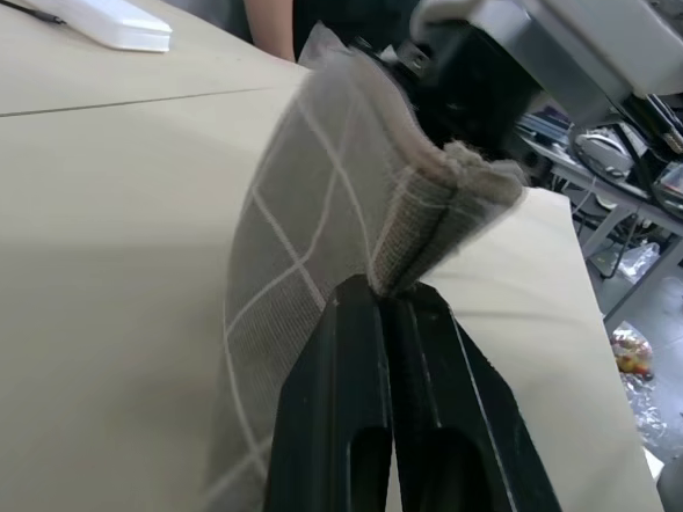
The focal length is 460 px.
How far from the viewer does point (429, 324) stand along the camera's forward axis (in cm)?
7.1

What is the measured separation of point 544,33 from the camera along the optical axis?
0.369ft

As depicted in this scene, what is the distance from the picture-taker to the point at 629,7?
0.10 metres

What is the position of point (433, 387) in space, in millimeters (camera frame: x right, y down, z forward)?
(13, 18, 62)

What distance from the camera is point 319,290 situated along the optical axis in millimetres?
116

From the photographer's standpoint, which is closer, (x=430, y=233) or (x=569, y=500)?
(x=430, y=233)

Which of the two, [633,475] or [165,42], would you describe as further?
[165,42]

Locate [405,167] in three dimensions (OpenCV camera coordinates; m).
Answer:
(0.010, -0.014, 0.074)

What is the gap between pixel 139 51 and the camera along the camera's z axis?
1.412 ft

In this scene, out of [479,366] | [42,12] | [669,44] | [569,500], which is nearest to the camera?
[479,366]

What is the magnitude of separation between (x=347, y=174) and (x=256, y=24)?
2.587 ft

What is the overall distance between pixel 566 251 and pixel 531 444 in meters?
0.45

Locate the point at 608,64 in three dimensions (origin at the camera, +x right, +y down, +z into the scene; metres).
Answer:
(0.064, -0.046, 0.109)

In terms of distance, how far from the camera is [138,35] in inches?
16.76

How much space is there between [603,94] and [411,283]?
0.08 metres

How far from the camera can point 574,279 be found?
1.337ft

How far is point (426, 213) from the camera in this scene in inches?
2.81

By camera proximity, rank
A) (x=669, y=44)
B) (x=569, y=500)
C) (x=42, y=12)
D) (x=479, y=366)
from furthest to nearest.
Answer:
(x=42, y=12) → (x=569, y=500) → (x=669, y=44) → (x=479, y=366)

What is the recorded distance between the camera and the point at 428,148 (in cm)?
7.3

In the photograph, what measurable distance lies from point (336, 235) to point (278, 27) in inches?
30.69

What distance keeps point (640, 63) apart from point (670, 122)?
1.43 inches

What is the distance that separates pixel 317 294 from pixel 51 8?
454 millimetres

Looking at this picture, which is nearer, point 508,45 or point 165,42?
point 508,45
